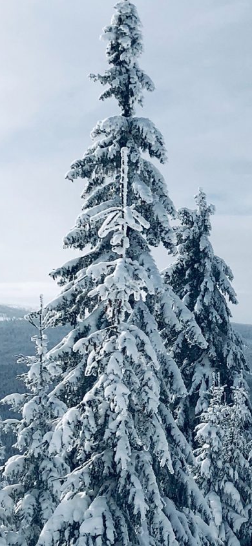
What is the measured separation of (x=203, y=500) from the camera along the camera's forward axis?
16.8 metres

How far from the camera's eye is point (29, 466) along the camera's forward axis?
20811 mm

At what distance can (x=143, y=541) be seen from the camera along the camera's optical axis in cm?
1189

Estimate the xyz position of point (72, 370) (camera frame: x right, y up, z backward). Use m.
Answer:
(-1.09, -2.03, -13.54)

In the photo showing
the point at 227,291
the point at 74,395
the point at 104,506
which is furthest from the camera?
the point at 227,291

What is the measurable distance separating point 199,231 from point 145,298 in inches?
465

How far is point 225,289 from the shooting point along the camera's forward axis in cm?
2539

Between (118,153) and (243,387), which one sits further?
(243,387)

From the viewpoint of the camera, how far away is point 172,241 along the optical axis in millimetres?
16696

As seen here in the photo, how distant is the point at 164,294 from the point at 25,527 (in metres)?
9.50

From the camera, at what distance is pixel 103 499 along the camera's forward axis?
37.8ft

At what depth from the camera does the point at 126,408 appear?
1184cm

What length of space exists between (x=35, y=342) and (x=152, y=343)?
368 inches

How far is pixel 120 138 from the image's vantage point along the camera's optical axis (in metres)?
16.3

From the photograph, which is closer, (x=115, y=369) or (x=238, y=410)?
(x=115, y=369)

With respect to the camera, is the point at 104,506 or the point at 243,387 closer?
the point at 104,506

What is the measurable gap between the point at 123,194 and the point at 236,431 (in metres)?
17.2

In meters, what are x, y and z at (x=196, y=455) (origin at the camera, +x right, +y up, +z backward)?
(3.00, -7.82, -27.43)

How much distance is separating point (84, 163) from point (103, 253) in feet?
7.87

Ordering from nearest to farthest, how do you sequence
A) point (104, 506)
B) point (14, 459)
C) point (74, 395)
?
point (104, 506), point (74, 395), point (14, 459)

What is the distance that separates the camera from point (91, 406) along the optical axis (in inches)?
471

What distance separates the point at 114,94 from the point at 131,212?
4.80 m

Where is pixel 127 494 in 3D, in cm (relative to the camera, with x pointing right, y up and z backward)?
(3, -404, -1171)
